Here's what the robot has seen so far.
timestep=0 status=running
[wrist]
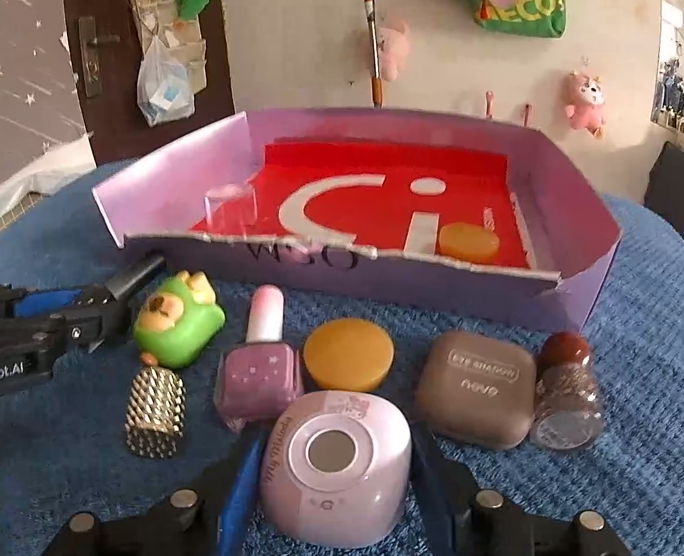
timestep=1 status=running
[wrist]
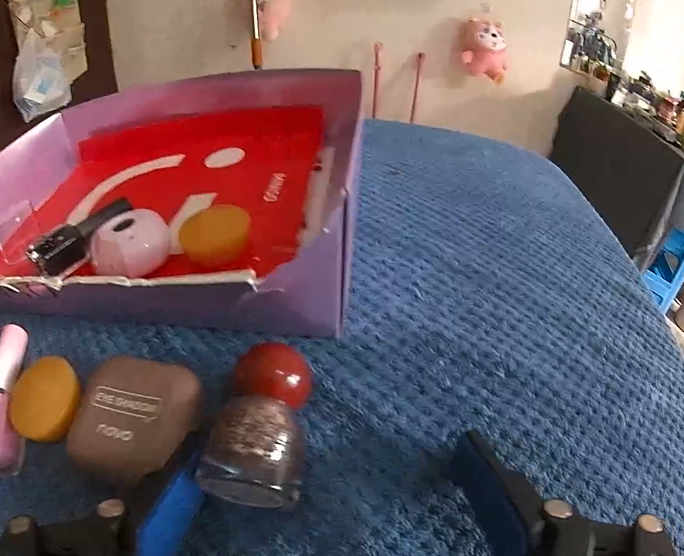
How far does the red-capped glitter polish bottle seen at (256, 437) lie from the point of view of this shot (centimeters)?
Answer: 9.0 cm
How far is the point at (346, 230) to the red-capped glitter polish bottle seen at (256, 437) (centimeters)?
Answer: 6.7 cm
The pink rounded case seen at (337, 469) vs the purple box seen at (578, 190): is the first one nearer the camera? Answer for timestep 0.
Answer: yes
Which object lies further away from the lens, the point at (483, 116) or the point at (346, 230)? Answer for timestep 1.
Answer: the point at (483, 116)
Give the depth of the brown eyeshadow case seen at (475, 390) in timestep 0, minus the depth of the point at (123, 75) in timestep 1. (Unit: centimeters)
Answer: -101.0 cm
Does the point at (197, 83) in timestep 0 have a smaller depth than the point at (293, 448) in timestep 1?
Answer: no
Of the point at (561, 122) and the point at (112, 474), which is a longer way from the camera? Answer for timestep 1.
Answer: the point at (561, 122)
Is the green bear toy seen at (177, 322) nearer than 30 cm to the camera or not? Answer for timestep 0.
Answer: yes
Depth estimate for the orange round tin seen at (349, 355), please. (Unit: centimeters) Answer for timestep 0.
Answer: 14.4 cm
